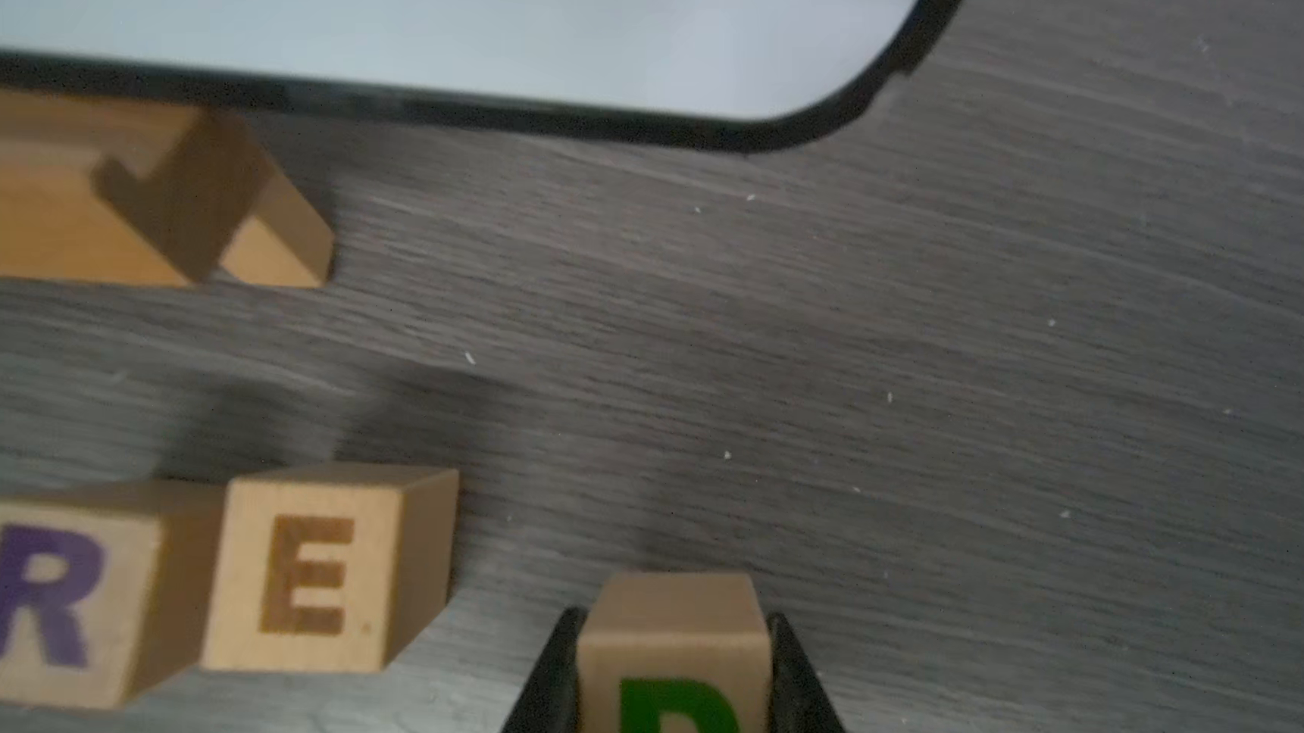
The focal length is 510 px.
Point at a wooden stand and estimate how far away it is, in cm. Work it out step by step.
Pixel: (136, 192)
Endpoints: (155, 284), (166, 104)
Span in the image = √((166 − 155)² + (284 − 104)²) = 180 px
Actual span ≈ 2.5 cm
Depth = focal length × actual span ÷ span in the image = 510 × 2.5 ÷ 180 = 7.1 cm
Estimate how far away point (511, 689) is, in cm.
11.4
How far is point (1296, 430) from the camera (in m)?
0.137
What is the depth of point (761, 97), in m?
0.073
